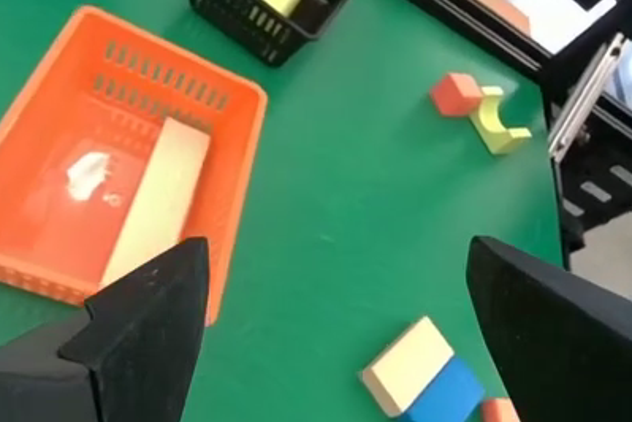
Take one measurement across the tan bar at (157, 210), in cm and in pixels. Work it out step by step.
Physical span ~ 3.0 cm
Edges: (133, 201), (185, 221)
Apparent span = sqrt((185 - 133)**2 + (221 - 201)**2) = 56 px
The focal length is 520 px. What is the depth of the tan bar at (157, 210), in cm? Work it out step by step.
Depth = focal length * physical span / apparent span = 520 * 3.0 / 56 = 27.9 cm
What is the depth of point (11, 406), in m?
0.04
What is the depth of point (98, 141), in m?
0.30
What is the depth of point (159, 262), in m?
0.09
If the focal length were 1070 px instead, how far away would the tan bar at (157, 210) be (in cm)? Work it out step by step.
Depth = focal length * physical span / apparent span = 1070 * 3.0 / 56 = 57.3 cm
